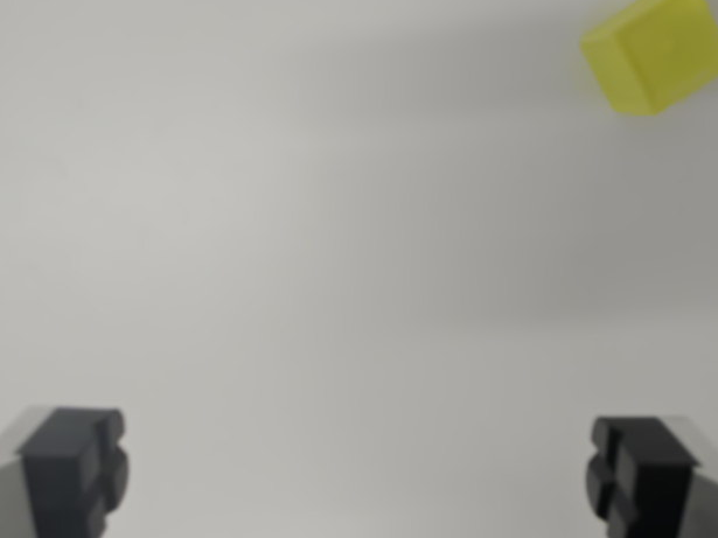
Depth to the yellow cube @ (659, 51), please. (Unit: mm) 333 millimetres.
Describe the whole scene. A yellow block sits on a plain, light grey surface near the upper right corner, partly cut off by the edge of the view. Two dark gripper fingers show at the lower left and lower right. The rest of the surface is empty, with soft shadows across it.
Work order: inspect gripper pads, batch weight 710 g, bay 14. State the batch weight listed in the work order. 710 g
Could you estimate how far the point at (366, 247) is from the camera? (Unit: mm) 419 millimetres.
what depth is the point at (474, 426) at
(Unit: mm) 453 millimetres.
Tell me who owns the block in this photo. Can't tell from the photo.
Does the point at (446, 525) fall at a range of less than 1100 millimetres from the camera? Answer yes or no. Yes.
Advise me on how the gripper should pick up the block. Centre the gripper over the block, turn the fingers to line up with two opposite faces, and close gently.
